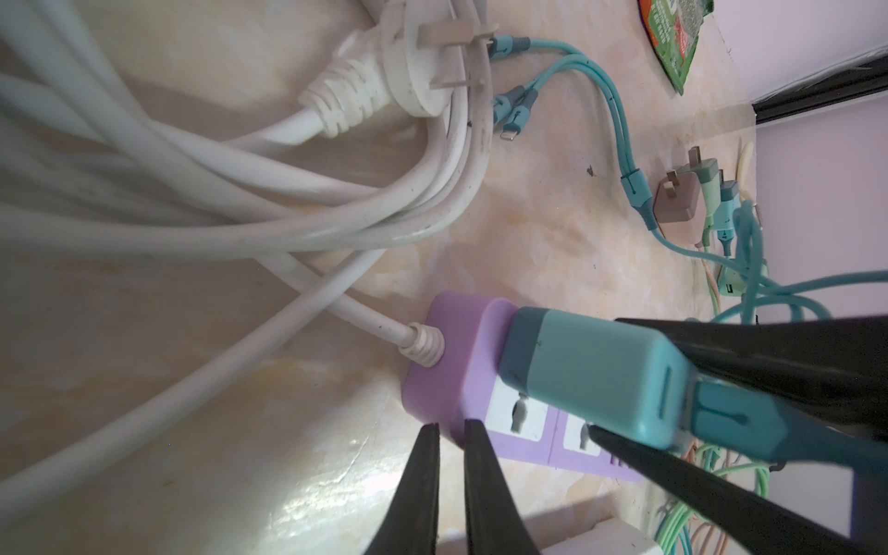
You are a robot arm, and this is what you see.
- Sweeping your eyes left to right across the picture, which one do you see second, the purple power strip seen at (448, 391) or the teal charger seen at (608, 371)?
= the teal charger
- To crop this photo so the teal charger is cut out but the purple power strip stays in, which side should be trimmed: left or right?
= right
